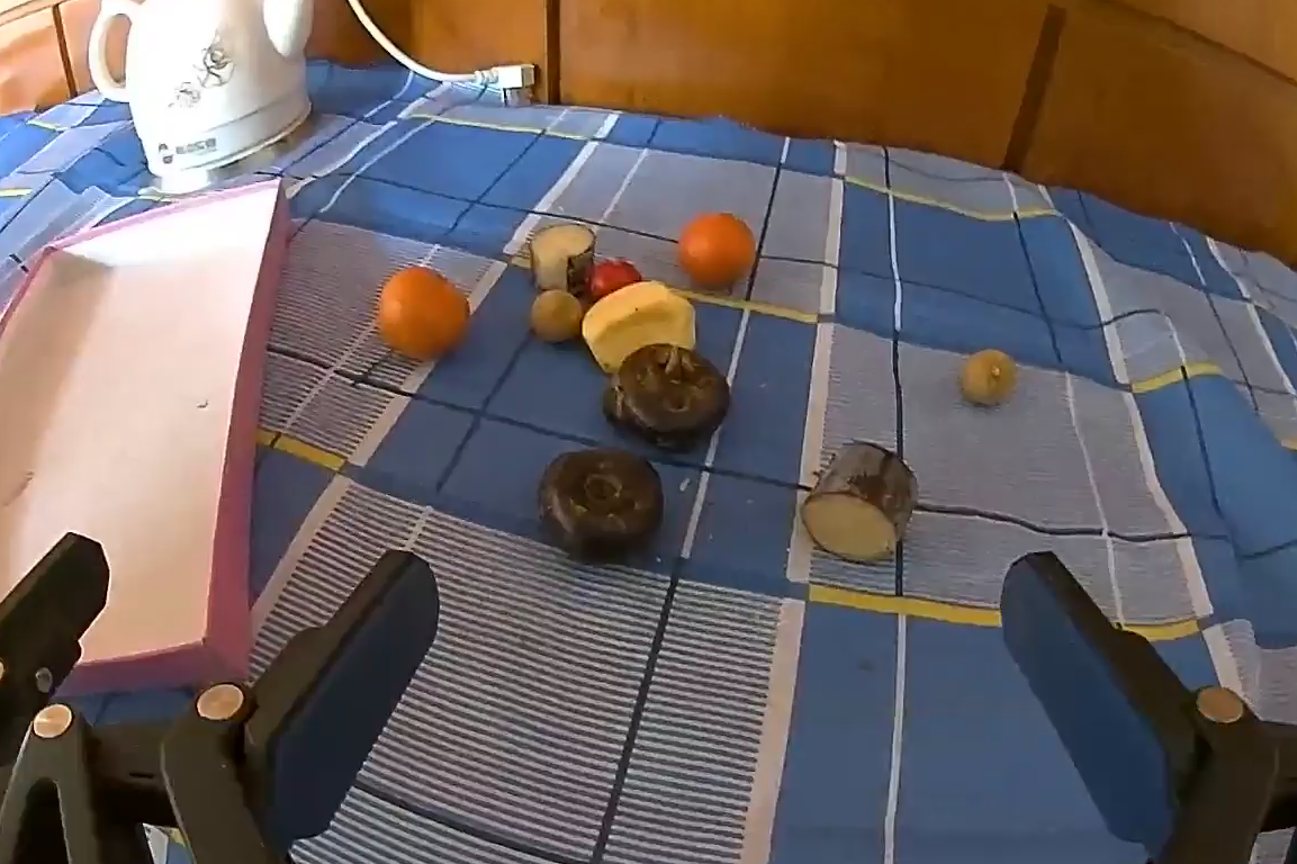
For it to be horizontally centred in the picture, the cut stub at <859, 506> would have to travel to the left.
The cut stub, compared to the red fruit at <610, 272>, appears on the right side in the image.
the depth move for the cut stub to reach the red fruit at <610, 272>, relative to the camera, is farther
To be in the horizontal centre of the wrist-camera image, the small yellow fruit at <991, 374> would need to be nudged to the left.
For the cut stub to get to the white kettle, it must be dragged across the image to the left.
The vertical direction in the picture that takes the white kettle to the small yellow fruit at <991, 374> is down.
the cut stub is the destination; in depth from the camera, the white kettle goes closer
